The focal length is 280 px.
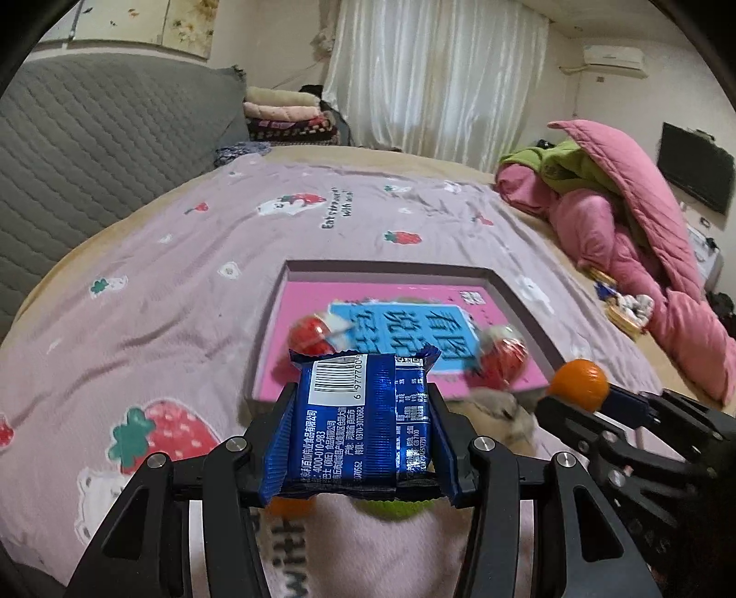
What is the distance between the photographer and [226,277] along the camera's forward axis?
0.35 meters

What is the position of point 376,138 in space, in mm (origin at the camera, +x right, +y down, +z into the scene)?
(122, -1668, 2312)

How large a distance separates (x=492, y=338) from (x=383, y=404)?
0.593ft

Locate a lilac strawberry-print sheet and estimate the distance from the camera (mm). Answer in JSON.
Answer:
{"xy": [161, 285], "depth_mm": 321}

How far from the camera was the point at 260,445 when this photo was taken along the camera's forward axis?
0.246 feet

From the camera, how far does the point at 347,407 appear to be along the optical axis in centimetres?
9.9

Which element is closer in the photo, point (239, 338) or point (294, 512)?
point (294, 512)

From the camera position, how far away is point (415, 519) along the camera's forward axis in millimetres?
159

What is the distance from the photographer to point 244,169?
2.605ft

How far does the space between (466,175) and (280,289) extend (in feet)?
3.91

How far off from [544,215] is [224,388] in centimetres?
103.2

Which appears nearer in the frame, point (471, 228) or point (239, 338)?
point (239, 338)

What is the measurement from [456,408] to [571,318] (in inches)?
13.72

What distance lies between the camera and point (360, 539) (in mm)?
146

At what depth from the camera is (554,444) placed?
204 mm

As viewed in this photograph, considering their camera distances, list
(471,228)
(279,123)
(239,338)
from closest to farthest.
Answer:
(239,338)
(471,228)
(279,123)

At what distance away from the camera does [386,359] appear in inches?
4.33

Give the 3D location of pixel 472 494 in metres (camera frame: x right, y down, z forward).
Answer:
(0.029, 0.048, 0.061)

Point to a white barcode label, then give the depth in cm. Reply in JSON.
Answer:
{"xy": [336, 381], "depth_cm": 10.6}
